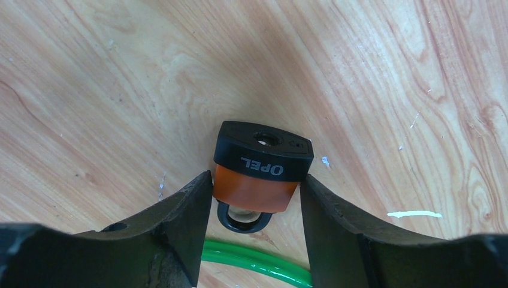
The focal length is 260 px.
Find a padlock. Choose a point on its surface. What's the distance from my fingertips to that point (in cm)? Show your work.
Where the fingertips would meet: at (256, 176), depth ~ 14.9 cm
Padlock: at (263, 156), depth ~ 11.5 cm
Forward = object depth - fingertip depth = 11.5 - 14.9 = -3.4 cm
Right of the fingertips ~ 0.4 cm
Down from the fingertips ~ -1.3 cm
Straight-line distance = sqrt(forward**2 + right**2 + down**2) = sqrt((-3.4)**2 + 0.4**2 + (-1.3)**2) = 3.7 cm
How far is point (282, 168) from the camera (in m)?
0.119
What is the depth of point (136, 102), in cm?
13.2
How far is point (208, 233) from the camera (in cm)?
17.7
